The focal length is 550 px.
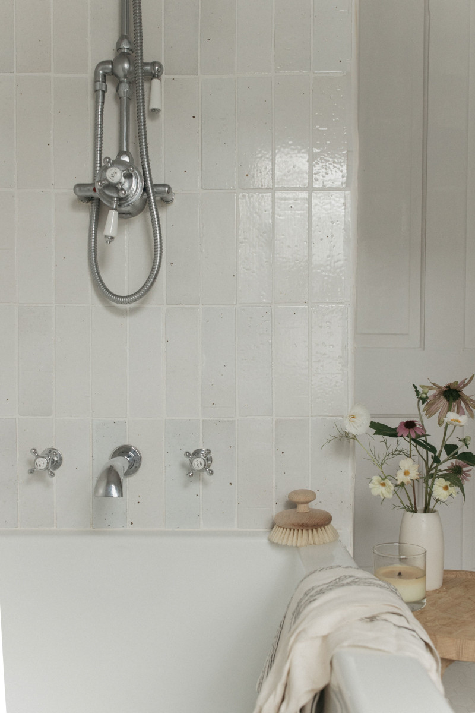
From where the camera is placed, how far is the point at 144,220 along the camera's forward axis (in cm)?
117

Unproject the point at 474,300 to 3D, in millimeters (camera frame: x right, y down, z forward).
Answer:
(750, -176, 1758)

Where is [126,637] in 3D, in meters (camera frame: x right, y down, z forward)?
(-0.22, 0.54, 1.08)

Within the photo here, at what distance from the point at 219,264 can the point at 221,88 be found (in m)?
0.36

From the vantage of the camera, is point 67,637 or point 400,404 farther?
point 400,404

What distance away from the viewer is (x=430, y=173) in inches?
68.6

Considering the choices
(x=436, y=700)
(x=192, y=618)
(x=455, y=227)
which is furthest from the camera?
(x=455, y=227)

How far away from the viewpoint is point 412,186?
1747 mm

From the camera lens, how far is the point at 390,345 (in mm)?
1774

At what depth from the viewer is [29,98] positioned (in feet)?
3.85

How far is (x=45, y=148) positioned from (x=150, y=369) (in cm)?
52

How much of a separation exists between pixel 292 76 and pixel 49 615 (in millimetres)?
1195

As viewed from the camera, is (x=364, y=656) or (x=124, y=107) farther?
(x=124, y=107)

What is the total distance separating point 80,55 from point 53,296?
1.67ft

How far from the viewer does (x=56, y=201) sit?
1.18m

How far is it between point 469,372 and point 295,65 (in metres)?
1.09

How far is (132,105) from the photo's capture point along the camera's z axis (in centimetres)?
117

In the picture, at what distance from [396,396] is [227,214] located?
2.98 feet

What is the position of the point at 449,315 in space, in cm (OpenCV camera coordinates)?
(67, -13, 176)

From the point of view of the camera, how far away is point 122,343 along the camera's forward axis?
118cm

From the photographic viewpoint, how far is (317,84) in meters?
1.15

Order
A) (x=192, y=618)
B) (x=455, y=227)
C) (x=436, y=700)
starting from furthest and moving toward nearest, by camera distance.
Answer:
(x=455, y=227), (x=192, y=618), (x=436, y=700)

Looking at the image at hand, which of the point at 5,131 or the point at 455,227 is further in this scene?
the point at 455,227
